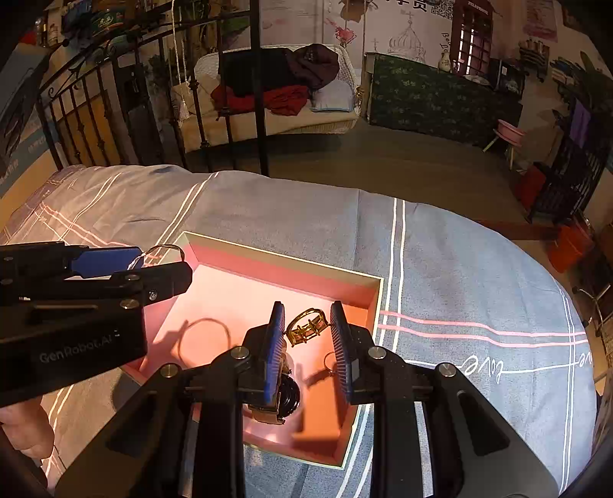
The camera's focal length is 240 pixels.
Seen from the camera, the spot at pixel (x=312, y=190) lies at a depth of 354 millimetres.
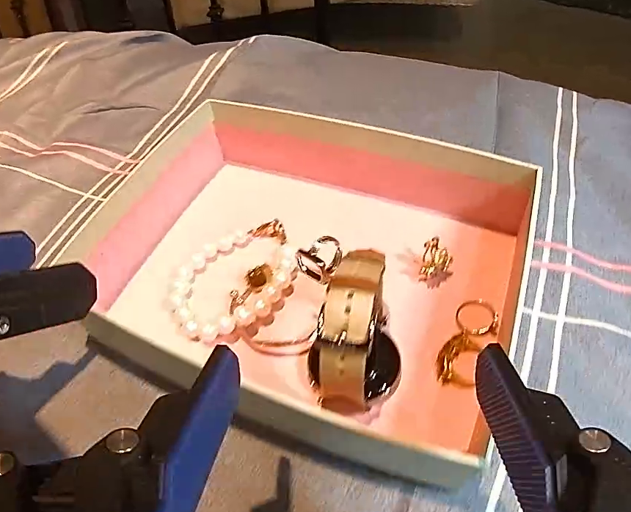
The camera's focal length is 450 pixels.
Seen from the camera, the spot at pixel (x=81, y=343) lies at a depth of 217 millimetres.
